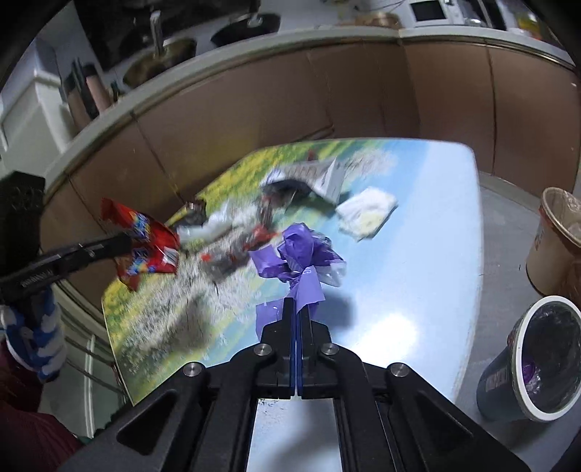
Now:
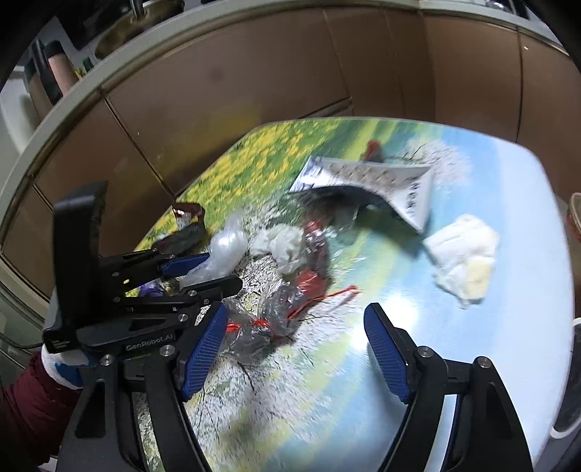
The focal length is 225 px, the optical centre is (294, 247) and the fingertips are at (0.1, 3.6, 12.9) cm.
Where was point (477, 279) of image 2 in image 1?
[368, 222]
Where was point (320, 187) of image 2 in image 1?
[274, 182]
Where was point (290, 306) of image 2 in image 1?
[245, 243]
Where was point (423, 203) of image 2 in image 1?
[328, 181]
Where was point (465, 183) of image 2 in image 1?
[387, 172]
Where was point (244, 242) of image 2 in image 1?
[230, 220]
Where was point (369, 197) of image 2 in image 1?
[300, 184]
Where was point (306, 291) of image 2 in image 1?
[256, 236]
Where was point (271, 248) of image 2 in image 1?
[244, 220]
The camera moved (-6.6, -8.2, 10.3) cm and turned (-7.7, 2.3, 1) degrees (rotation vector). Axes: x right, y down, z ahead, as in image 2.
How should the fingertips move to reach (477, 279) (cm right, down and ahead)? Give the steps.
Match in image 1: (368, 222)
Lens distortion: too large to triangulate
Depth ~ 12.4 cm
Right of the camera ~ 13.5 cm
Down from the camera ~ 2.3 cm
Offset = (right, down, depth) - fingertips = (13.5, 2.3, 12.4) - (0.1, 3.6, 12.9) = (13.4, -1.3, -0.5) cm
Would closing now pinch that exact spot? no
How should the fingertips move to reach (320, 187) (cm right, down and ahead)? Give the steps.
Match in image 1: (274, 182)
Lens distortion: small
Without the rotation = (274, 182) rotated by (7.7, -2.3, -1) degrees = (262, 148)
Disparity in x = 262 - 320 = -58 px
Pixels from centre = 262 - 294 = -32 px
Depth = (focal length * move right - pixels from centre * move ahead) / disparity = (225 * (-6.6) - (-32) * 10.3) / (-58) = (-1485 - (-329.6)) / (-58) = -1155.4 / (-58) = 19.9 cm
Right of the camera ~ 2.3 cm
Down from the camera ~ -5.5 cm
Offset = (right, down, depth) - fingertips = (2.3, -5.5, 19.9) - (0.1, 3.6, 12.9) = (2.2, -9.1, 7.0) cm
Would closing now pinch that exact spot? no
